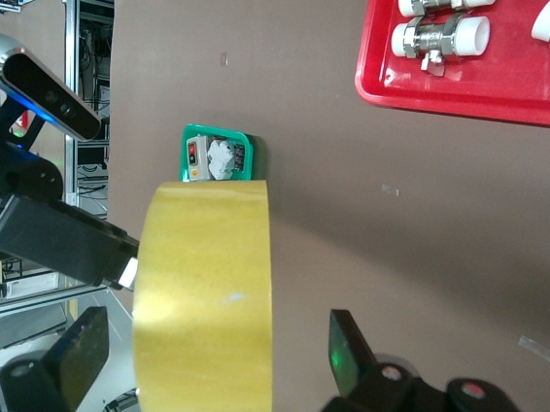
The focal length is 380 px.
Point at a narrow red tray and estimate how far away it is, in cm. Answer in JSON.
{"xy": [507, 84], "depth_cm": 42.2}
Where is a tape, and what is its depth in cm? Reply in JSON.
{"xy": [202, 341], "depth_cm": 21.6}
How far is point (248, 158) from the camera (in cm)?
75.8
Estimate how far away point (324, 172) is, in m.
0.642
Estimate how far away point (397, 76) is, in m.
0.521
